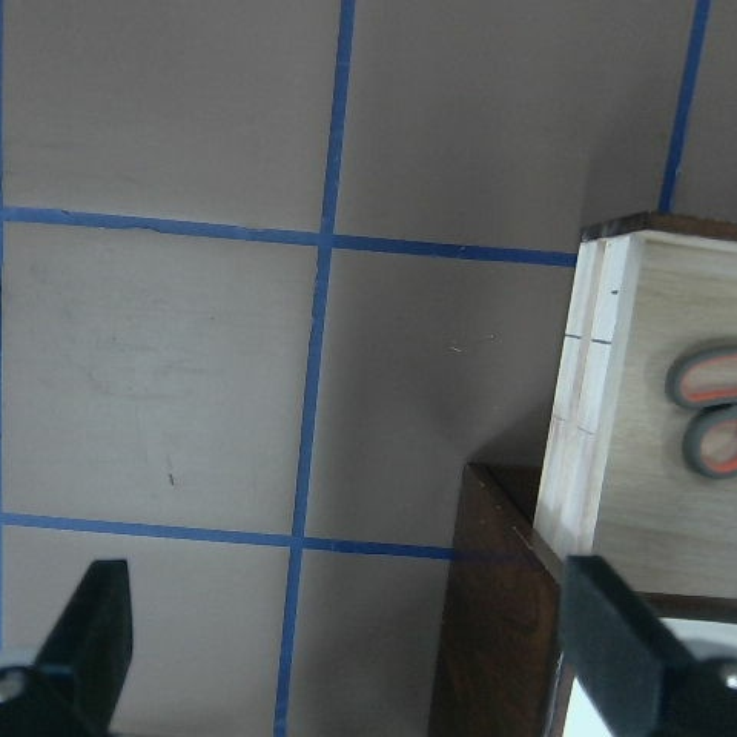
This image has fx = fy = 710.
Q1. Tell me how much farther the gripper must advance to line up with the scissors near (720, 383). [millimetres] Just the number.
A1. 284

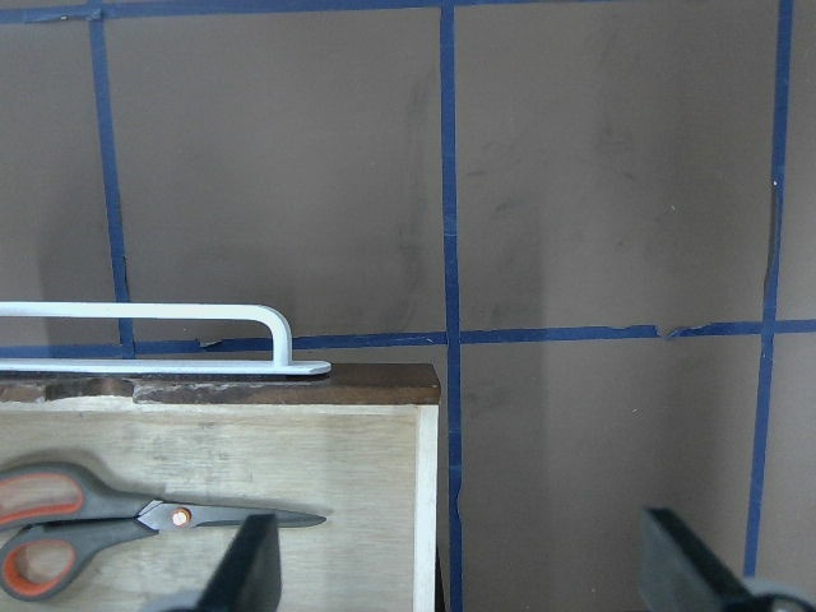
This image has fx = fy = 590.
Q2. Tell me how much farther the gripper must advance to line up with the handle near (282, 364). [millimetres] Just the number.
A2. 139

